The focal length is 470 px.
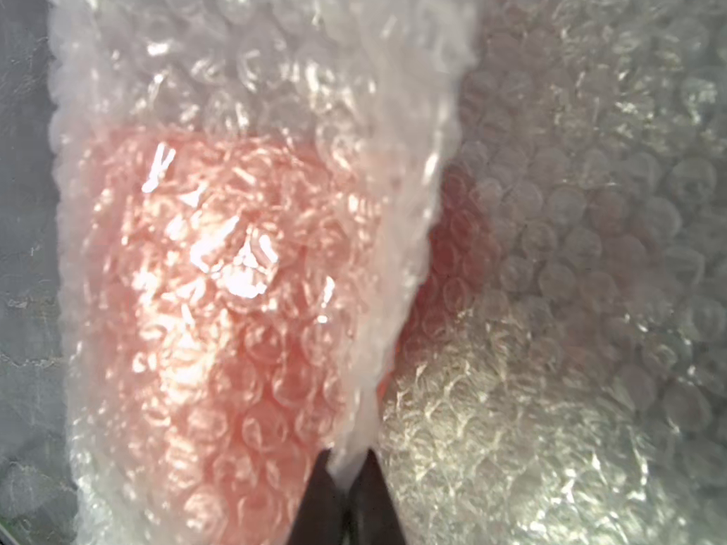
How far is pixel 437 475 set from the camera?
156mm

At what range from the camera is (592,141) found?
0.12 m

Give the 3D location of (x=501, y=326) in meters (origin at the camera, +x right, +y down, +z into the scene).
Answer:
(0.039, 0.013, 0.139)

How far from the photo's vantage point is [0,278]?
0.33 meters

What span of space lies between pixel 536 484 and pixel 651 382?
4.0 centimetres

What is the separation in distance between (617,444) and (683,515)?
0.02 meters

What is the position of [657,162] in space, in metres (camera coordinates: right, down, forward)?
(0.069, -0.025, 0.114)

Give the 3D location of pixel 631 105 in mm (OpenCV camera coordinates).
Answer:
(65, -38, 115)

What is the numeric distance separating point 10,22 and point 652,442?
0.41 m

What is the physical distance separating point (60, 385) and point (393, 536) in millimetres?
291

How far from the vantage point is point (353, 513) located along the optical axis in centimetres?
8.0

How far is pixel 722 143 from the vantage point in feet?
0.35

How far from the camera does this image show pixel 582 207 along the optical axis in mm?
124

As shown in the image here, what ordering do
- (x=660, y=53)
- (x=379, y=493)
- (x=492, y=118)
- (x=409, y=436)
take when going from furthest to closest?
(x=409, y=436)
(x=492, y=118)
(x=660, y=53)
(x=379, y=493)

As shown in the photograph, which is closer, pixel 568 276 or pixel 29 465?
pixel 568 276

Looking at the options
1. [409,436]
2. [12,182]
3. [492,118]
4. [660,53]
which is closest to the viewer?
[660,53]

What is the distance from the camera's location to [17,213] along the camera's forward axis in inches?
12.27

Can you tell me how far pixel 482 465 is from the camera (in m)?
0.15

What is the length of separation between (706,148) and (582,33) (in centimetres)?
3.9

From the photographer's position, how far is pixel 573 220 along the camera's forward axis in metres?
0.12

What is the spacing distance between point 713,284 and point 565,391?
1.66 inches

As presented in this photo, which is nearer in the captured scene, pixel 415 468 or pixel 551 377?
pixel 551 377

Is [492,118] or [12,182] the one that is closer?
[492,118]
